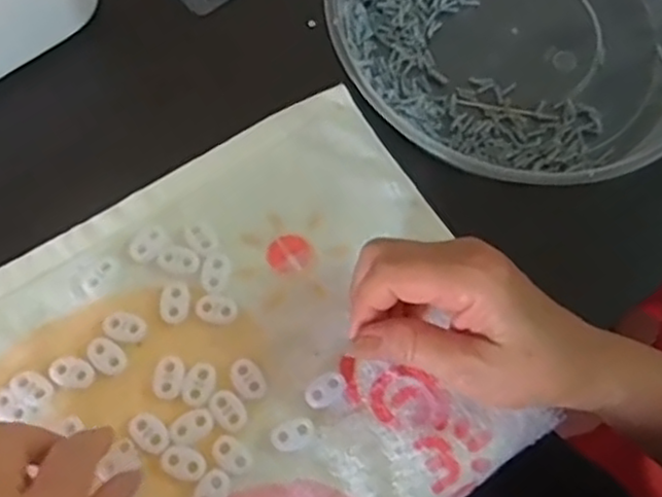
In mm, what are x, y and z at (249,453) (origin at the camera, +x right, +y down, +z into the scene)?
(-40, 101, 360)

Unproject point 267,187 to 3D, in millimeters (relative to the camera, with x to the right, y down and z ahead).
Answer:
(-36, -34, 411)

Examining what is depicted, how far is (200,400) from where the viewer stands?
36.7 centimetres

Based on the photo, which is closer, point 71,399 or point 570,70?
point 71,399

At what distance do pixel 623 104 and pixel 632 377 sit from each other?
180 millimetres

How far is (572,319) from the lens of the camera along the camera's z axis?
13.72 inches

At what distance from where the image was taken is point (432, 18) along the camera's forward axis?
454 millimetres

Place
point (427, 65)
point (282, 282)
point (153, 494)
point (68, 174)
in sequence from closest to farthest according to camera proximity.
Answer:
point (153, 494), point (282, 282), point (427, 65), point (68, 174)

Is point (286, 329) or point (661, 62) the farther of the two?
point (661, 62)

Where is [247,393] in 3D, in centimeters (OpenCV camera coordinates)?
(-4.2, 7.4, 36.9)

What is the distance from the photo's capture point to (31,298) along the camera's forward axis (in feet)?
1.266

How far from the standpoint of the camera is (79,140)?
19.84 inches

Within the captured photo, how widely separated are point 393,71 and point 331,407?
0.203 m

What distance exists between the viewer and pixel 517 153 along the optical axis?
42.3 cm

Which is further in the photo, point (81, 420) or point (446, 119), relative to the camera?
point (446, 119)

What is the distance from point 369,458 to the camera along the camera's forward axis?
366 mm

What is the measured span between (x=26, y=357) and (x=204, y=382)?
0.302 feet

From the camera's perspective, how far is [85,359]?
37.2cm

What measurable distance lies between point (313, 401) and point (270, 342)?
1.52 inches

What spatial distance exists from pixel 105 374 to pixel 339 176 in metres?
0.163

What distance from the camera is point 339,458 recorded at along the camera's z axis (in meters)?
0.364

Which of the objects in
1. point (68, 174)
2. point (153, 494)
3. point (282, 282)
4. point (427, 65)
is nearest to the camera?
point (153, 494)

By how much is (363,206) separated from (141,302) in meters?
0.131
